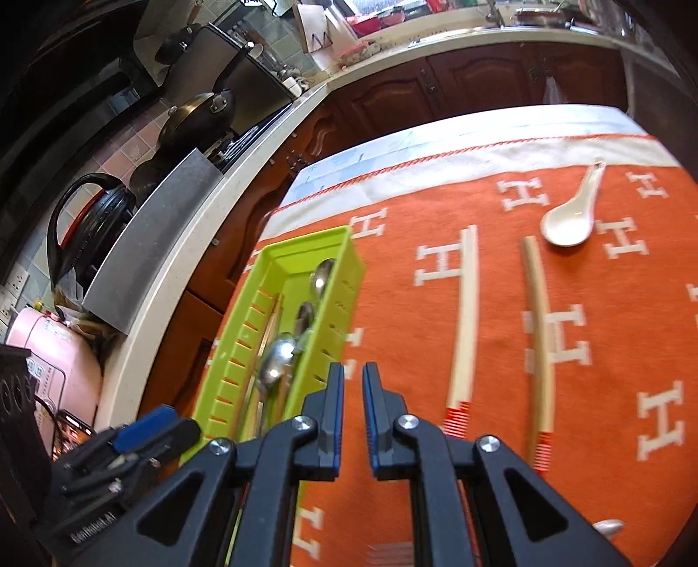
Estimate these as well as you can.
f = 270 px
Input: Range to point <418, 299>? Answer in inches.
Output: Roughly 8.2 in.
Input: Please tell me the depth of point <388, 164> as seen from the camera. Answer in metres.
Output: That's 0.348 m.
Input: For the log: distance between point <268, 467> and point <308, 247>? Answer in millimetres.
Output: They're about 227 mm apart.
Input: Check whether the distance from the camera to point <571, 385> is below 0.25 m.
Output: yes
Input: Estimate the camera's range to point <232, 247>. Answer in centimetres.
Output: 42.9 cm from the camera.
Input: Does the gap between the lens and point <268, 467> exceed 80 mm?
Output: no
